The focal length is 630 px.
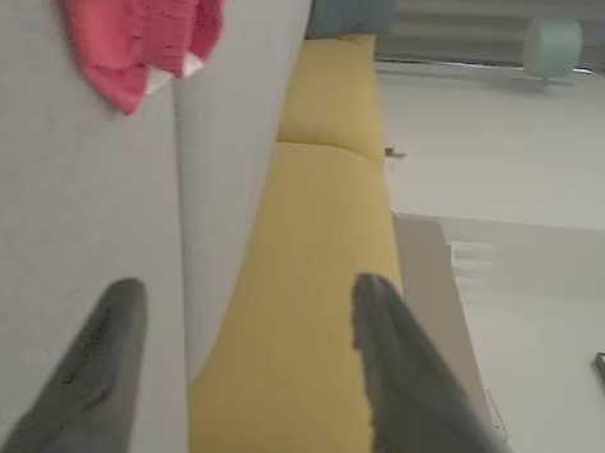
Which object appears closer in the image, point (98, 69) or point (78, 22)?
point (78, 22)

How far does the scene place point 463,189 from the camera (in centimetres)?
236.8

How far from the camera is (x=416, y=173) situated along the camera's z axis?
2.465 m

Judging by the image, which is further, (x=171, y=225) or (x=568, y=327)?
(x=568, y=327)

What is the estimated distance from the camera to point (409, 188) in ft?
7.722

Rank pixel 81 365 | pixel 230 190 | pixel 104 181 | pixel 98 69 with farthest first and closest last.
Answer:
1. pixel 230 190
2. pixel 104 181
3. pixel 98 69
4. pixel 81 365

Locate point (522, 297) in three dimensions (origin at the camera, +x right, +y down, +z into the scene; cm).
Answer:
(77.4, 25.2, 229.7)

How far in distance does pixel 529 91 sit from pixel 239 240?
2.991 m

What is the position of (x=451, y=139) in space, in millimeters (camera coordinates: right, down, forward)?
(643, -380, 2814)

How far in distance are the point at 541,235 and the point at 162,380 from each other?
78.38 inches

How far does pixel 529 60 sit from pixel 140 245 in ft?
11.378

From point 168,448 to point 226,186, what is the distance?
384 mm

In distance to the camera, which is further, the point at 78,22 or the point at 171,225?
the point at 171,225

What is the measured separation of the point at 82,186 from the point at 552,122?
3.184 meters

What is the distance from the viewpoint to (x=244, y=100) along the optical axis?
83.0 cm

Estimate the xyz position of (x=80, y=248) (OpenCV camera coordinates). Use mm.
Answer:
(-92, 9, 254)

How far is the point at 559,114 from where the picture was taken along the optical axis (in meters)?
3.242

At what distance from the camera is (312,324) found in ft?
3.541

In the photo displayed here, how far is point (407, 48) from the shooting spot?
12.766 ft

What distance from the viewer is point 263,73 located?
39.06 inches

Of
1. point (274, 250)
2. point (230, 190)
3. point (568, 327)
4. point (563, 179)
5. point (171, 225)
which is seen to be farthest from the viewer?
point (563, 179)

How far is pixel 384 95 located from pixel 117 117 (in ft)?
10.232

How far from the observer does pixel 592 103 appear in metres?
3.443
